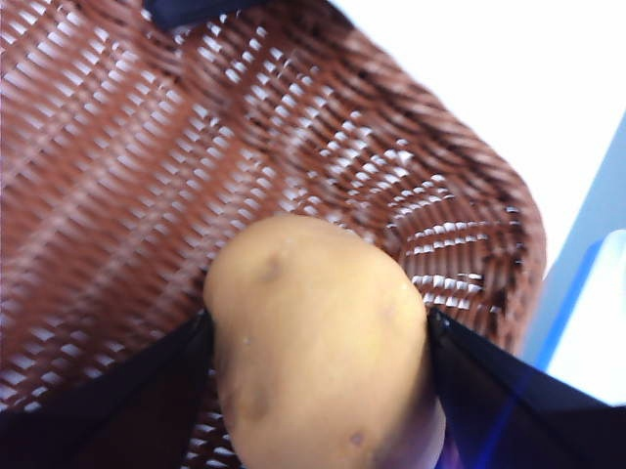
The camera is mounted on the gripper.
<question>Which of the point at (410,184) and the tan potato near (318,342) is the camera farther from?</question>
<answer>The point at (410,184).</answer>
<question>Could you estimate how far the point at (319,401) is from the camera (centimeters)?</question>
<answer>10.6 cm.</answer>
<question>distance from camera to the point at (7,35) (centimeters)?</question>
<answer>17.9 cm.</answer>
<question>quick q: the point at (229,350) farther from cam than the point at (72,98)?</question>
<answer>No.</answer>
